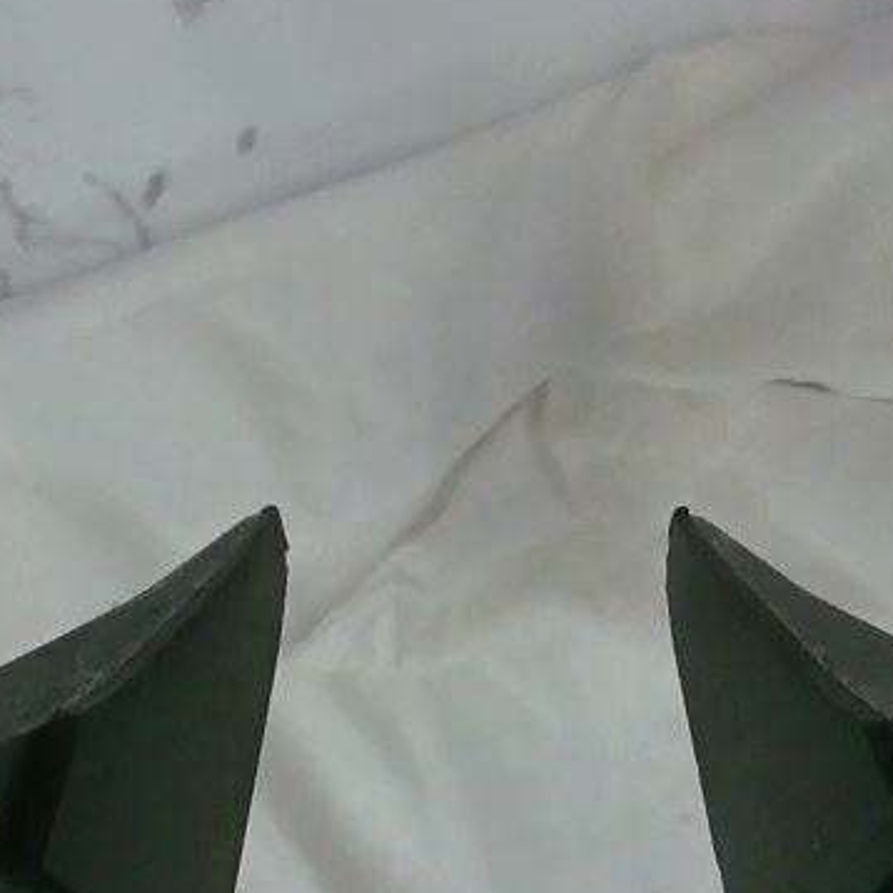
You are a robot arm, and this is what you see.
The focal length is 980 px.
The white cloth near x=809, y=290 lies ahead of the gripper tips, along the gripper axis, by 3.4 inches.
To center on the white cloth, the arm must translate right.
